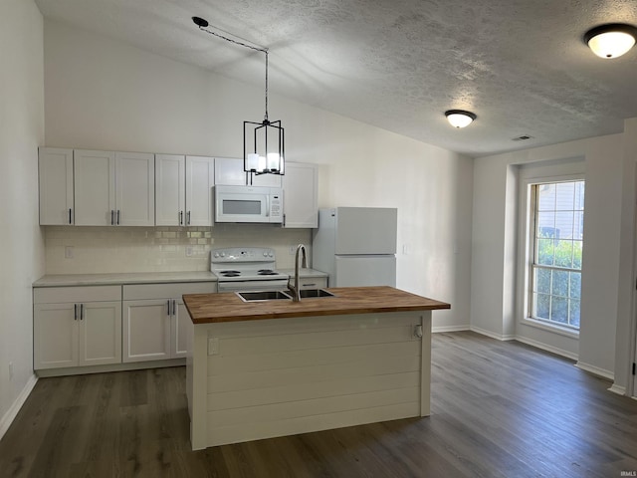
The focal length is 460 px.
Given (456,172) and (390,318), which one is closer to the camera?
(390,318)

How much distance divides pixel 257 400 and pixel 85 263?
2670mm

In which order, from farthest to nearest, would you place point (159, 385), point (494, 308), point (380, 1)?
point (494, 308) → point (159, 385) → point (380, 1)

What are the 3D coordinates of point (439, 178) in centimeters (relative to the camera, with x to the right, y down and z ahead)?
(157, -78, 603)

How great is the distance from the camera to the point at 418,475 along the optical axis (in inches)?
103

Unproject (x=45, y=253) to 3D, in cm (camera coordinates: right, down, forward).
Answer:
(-268, 14, 455)

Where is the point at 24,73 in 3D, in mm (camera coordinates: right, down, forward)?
(-2407, -1356, 3803)

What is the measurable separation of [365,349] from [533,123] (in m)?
2.82

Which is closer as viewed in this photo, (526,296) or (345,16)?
(345,16)

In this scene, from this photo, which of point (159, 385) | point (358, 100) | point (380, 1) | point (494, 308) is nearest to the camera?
point (380, 1)

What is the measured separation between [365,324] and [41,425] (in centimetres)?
234

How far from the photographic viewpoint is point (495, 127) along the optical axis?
4777 mm

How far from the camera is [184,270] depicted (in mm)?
5008

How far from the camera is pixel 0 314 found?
121 inches

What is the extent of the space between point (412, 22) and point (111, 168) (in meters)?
3.05

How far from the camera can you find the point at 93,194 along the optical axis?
4414mm

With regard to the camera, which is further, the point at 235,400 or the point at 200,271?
the point at 200,271

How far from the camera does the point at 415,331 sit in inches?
135

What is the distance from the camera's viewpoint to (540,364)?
4.71 metres

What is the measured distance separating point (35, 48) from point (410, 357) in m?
4.21

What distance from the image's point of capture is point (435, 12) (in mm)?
2867

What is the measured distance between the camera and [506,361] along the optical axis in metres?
4.79

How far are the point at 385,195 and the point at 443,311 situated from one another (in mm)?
1700
